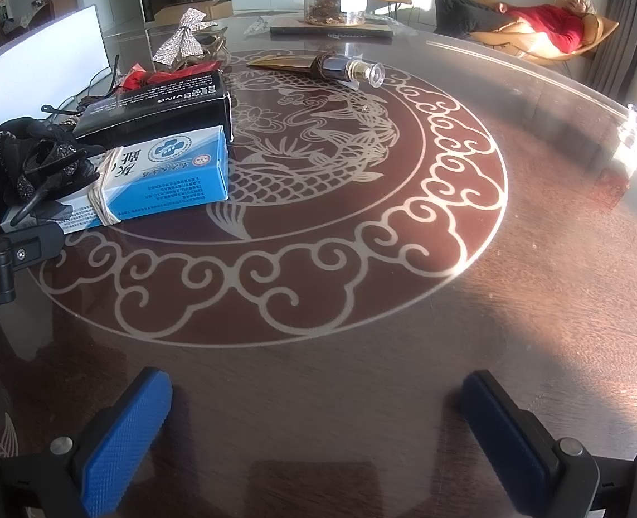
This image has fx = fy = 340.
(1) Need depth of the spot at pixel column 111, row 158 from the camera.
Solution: About 16 centimeters.
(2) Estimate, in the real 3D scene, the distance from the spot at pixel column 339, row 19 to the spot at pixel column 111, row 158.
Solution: Best guess: 35 centimeters.
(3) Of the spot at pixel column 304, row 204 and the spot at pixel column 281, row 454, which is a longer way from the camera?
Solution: The spot at pixel column 304, row 204, by depth.
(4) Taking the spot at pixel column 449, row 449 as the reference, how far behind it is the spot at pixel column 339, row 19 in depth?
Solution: Roughly 26 centimeters.
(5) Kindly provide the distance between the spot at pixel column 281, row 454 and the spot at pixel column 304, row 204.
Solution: About 11 centimeters apart.
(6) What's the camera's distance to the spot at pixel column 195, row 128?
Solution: Roughly 18 centimeters from the viewpoint.
